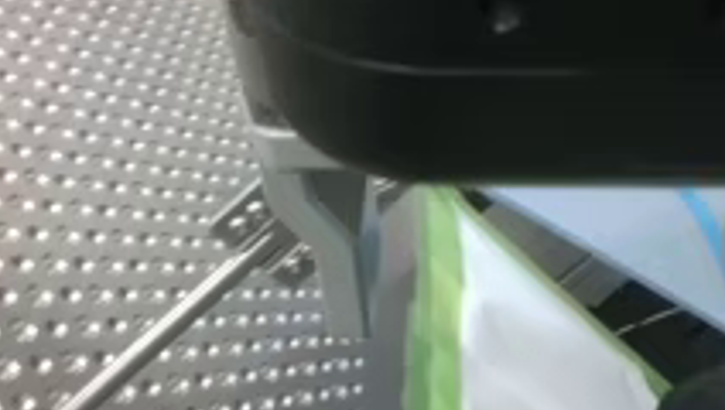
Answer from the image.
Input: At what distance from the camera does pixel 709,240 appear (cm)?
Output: 95.1 centimeters
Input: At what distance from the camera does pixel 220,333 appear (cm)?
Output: 44.9 centimeters
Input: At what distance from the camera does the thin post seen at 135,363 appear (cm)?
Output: 32.0 centimeters
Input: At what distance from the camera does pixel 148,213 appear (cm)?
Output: 47.0 centimeters
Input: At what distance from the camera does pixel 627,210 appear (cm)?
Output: 90.5 centimeters
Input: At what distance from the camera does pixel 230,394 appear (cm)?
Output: 42.5 centimeters
